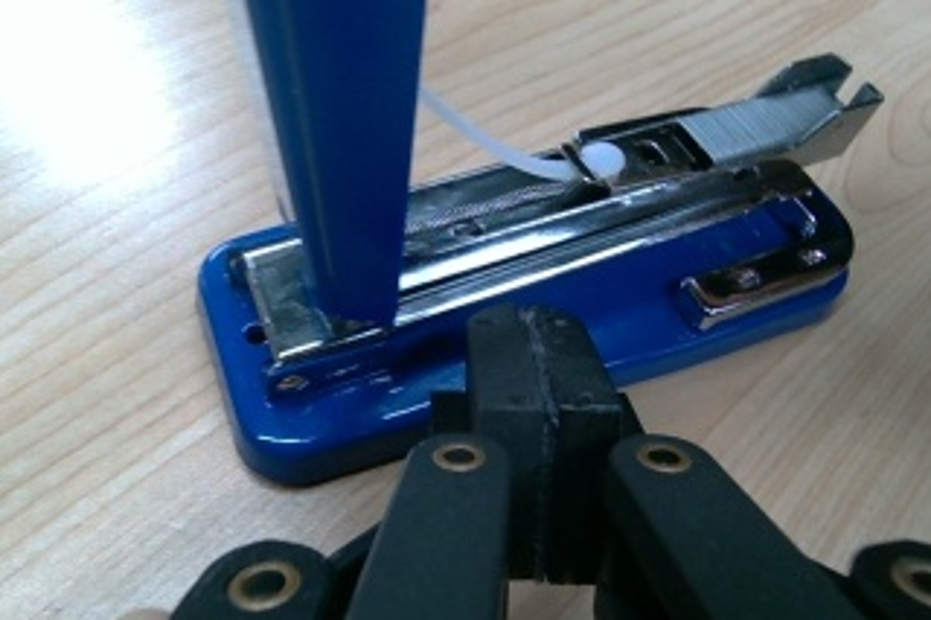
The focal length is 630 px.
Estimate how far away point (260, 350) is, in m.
0.106
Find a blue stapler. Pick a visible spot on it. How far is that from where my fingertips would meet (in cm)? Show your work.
Where the fingertips would meet: at (514, 385), depth: about 11.2 cm
Blue stapler: at (690, 248), depth: about 12.7 cm
Forward = object depth - fingertip depth = 12.7 - 11.2 = 1.5 cm
Right of the fingertips: about 3.7 cm
Down from the fingertips: about -2.7 cm
Straight-line distance = sqrt(forward^2 + right^2 + down^2) = sqrt(1.5^2 + 3.7^2 + (-2.7)^2) = 4.8 cm
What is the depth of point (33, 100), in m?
0.149
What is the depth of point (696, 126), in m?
0.117
